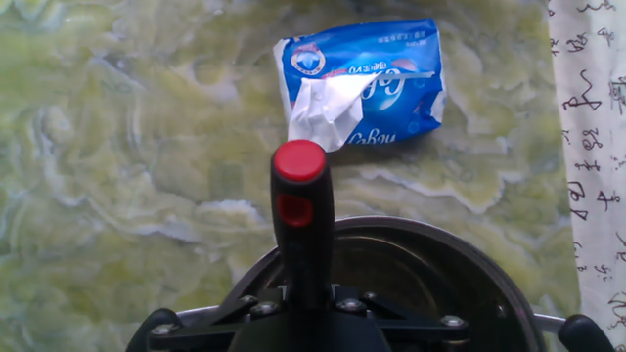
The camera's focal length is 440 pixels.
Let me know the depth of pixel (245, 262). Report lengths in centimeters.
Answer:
41.6 cm, roughly.
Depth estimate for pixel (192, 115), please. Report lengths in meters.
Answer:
That's 0.415 m.
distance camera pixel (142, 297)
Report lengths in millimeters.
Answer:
The depth is 408 mm.
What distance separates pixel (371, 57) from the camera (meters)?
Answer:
0.388 m from the camera.
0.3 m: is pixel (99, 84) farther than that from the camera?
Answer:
yes
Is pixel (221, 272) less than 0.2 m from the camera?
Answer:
no
